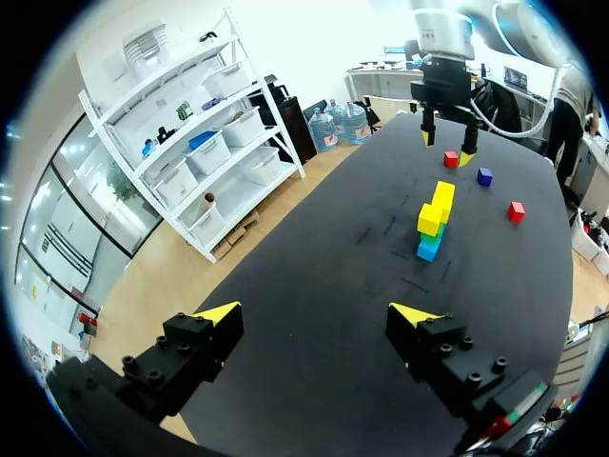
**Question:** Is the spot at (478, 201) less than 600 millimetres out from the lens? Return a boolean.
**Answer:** true

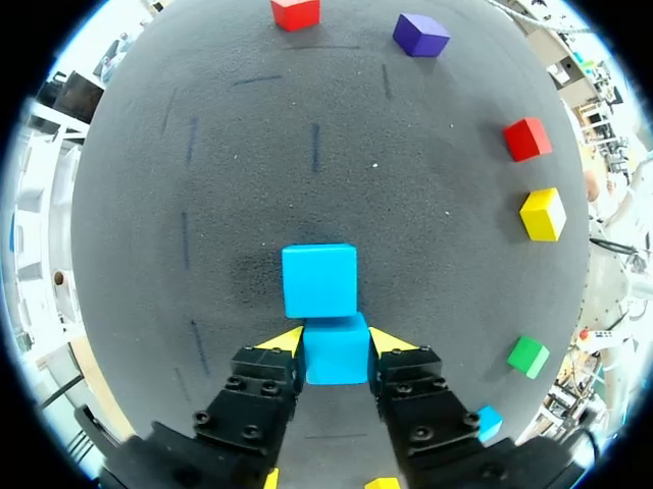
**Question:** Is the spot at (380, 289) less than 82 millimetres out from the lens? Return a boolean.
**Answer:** false

